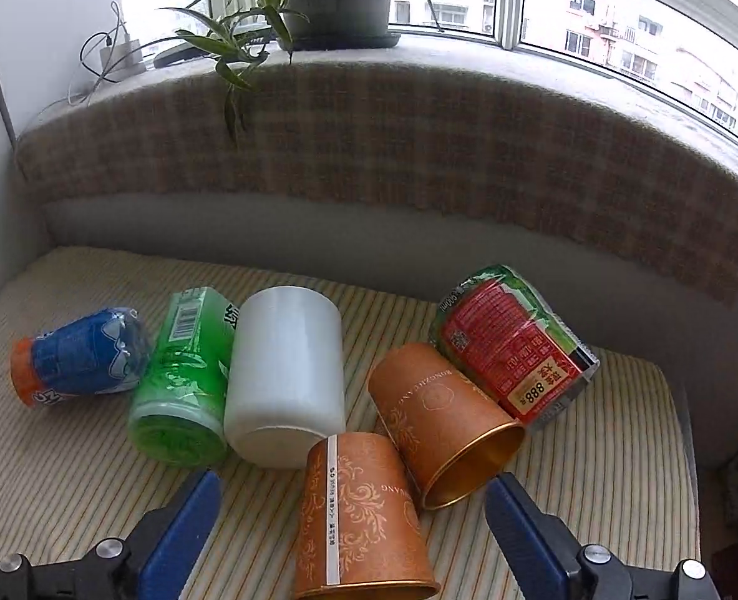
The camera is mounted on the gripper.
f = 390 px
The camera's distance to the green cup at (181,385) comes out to 20.1 cm.
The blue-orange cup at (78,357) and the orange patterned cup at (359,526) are 23.0 cm apart.
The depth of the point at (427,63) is 26.0 cm.
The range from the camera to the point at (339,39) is 35.8 cm.
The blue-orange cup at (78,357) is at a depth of 22.1 cm.
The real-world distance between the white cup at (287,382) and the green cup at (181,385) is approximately 6.7 cm.
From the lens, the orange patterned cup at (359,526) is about 14.5 cm away.
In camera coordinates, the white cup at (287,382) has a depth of 19.5 cm.
